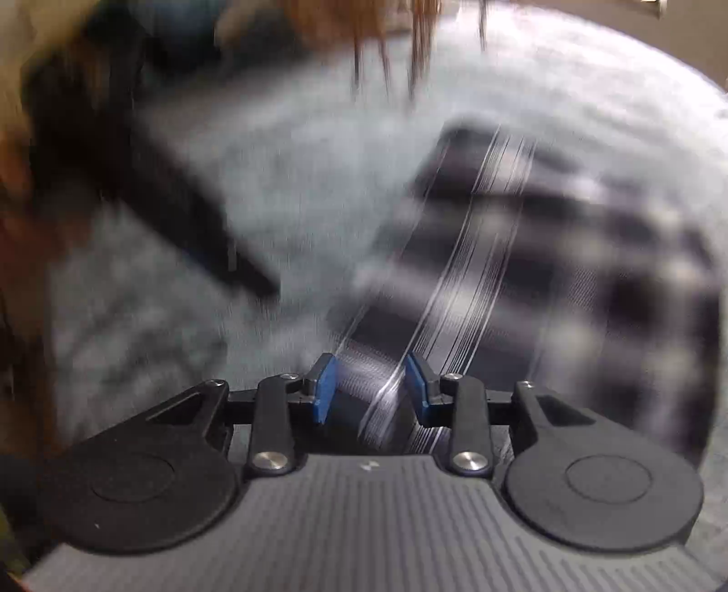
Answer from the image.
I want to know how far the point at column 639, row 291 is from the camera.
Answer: I'd estimate 8.3 inches.
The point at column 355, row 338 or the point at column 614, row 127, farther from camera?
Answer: My answer is the point at column 614, row 127.
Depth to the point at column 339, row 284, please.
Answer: I'd estimate 9.9 inches.
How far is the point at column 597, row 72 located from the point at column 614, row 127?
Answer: ~12.2 inches
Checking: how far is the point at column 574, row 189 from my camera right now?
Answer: It's about 10.9 inches away.
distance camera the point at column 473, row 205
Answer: About 11.0 inches from the camera.
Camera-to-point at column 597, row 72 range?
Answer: Roughly 19.3 inches.
